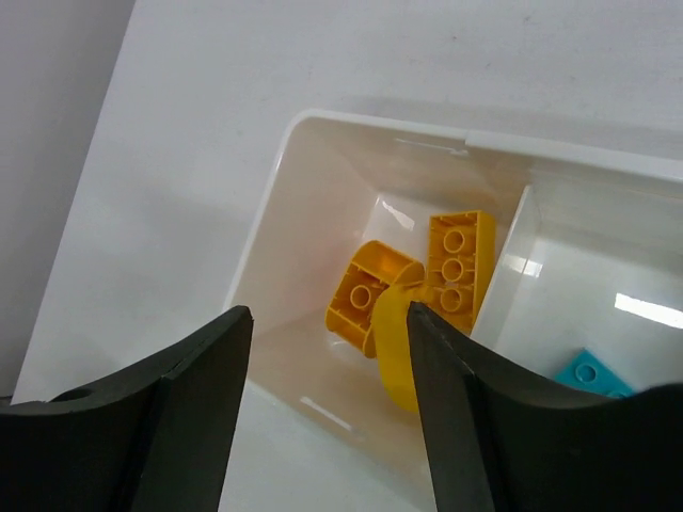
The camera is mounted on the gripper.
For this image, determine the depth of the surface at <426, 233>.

Maybe 267 millimetres.

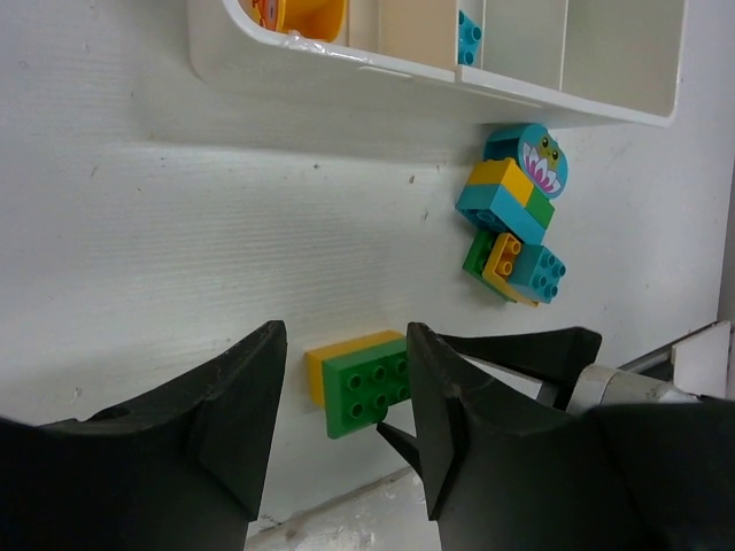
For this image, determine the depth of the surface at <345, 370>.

Maybe 237 millimetres.

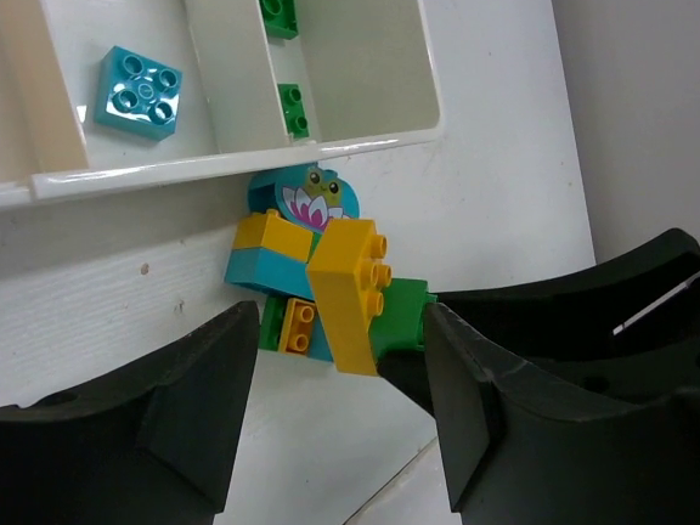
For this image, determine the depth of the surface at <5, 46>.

Maybe 203 millimetres.

